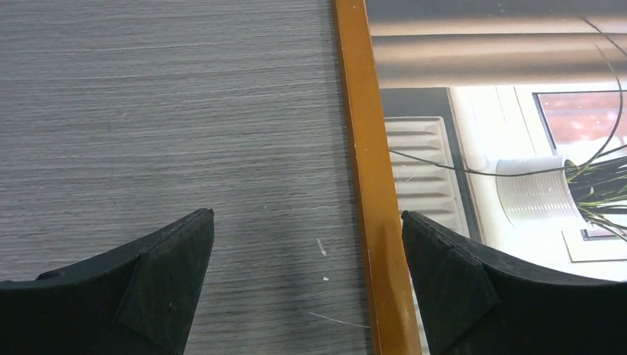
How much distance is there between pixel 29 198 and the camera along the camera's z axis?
188mm

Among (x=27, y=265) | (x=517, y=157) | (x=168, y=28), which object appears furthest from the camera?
(x=168, y=28)

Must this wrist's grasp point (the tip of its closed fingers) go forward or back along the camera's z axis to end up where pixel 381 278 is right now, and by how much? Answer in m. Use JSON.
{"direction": "forward", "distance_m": 0.021}

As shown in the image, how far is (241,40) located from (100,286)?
8.25 inches

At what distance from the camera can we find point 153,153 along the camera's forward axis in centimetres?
20.1

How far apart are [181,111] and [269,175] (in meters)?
0.076

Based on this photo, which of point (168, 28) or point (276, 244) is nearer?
point (276, 244)

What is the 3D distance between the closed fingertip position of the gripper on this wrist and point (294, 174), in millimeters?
55

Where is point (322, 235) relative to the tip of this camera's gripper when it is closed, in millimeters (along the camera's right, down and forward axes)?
(8, 15, 37)

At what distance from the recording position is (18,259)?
17.5 cm

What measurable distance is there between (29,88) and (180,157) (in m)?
0.121

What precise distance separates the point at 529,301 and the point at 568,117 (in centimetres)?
21.7

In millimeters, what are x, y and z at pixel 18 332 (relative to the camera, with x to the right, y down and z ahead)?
(-50, 26, 54)

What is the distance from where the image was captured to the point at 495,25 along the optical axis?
0.821 ft

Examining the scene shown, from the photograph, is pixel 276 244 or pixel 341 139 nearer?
pixel 276 244

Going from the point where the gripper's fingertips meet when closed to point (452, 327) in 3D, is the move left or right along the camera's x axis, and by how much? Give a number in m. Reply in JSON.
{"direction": "right", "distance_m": 0.046}

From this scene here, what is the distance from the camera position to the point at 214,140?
206mm

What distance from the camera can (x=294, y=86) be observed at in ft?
0.733

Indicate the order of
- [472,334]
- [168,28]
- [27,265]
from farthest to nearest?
[168,28], [27,265], [472,334]

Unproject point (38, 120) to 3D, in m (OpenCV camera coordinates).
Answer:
(-0.179, -0.038, 0.206)

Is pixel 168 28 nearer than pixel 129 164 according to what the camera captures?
No

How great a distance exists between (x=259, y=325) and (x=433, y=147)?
0.152 m

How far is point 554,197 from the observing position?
20.0cm

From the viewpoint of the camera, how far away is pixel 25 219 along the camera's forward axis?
0.183 m

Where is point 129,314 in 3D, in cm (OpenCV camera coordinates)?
(-4.7, 3.5, 8.1)

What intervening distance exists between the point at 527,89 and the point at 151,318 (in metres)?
0.265

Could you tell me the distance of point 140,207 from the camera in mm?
188
